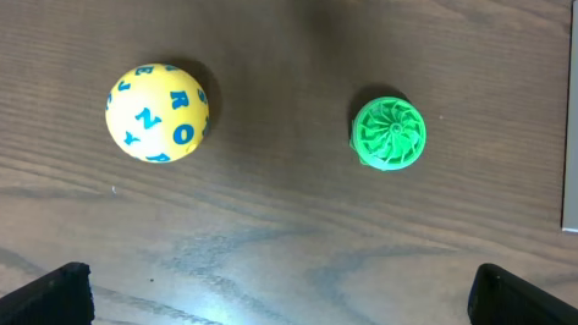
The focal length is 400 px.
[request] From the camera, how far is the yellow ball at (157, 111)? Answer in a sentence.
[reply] The depth is 233 mm.
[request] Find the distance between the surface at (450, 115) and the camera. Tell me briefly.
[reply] 310 mm or so.
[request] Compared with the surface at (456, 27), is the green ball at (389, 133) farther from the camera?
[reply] nope
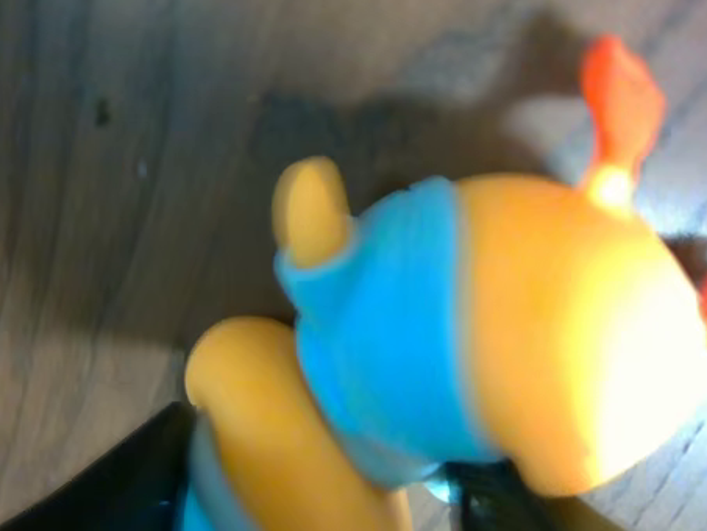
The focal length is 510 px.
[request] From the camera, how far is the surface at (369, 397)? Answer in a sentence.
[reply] The depth is 78 mm.
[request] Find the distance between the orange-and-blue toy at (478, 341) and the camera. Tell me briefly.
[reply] 71 mm or so.
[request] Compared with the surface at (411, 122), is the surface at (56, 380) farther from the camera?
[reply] yep
